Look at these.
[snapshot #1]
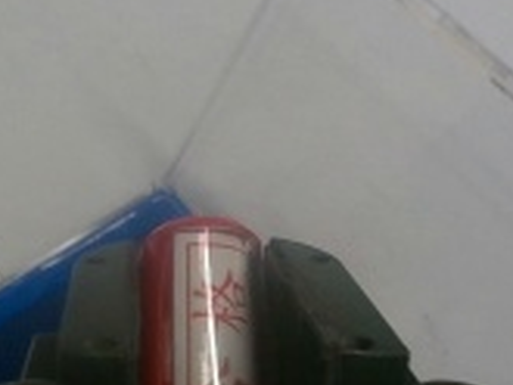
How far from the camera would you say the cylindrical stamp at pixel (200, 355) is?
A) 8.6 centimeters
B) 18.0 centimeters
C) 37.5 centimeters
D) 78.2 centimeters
A)
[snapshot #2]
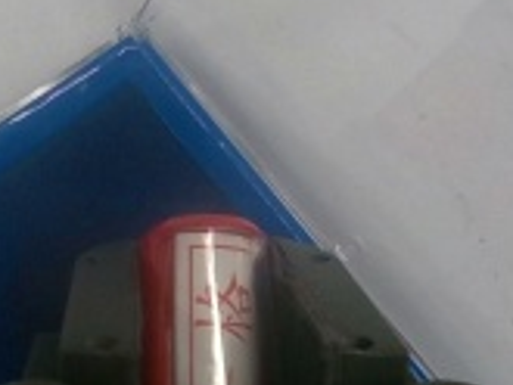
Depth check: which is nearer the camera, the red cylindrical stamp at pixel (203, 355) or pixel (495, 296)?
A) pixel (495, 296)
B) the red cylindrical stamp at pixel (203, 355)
B)
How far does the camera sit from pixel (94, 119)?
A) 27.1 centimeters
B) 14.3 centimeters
B)
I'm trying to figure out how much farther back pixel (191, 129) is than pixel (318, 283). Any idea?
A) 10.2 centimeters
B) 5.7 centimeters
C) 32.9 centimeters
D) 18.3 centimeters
B)
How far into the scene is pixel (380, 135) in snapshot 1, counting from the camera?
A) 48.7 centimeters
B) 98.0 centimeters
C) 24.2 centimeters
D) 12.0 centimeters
C)
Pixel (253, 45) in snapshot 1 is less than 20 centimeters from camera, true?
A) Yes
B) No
B)
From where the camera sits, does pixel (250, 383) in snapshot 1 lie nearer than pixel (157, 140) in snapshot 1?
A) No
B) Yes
B)
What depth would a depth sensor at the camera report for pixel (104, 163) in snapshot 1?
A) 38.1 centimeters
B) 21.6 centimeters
B)
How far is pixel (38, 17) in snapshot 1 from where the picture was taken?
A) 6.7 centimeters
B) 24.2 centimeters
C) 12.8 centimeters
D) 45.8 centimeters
B)
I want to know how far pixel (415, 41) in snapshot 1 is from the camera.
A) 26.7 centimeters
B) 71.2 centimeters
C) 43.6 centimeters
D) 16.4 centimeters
A)
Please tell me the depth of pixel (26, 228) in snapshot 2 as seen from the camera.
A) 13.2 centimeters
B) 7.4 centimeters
A)
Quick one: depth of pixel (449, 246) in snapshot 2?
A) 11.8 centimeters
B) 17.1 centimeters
B)
